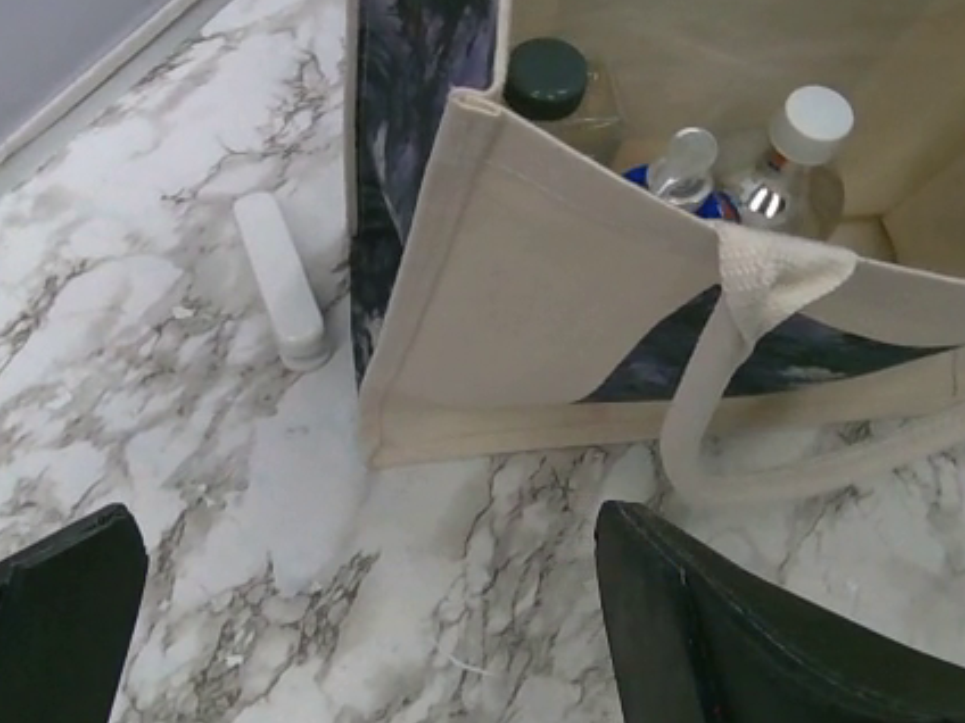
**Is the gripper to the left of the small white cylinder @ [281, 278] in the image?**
no

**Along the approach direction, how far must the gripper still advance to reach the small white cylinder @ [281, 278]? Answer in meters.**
0.298

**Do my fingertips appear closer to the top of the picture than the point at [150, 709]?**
yes

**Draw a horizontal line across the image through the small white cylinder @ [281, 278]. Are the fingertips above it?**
no

